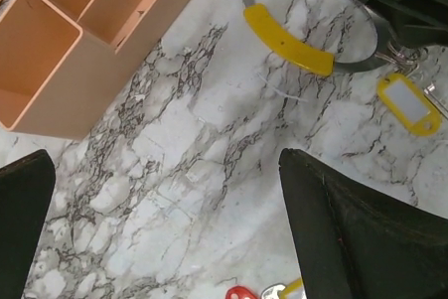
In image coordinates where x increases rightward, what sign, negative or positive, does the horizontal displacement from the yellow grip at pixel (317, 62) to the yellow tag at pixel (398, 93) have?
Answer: Positive.
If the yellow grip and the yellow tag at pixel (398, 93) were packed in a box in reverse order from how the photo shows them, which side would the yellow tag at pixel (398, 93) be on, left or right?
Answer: Left.
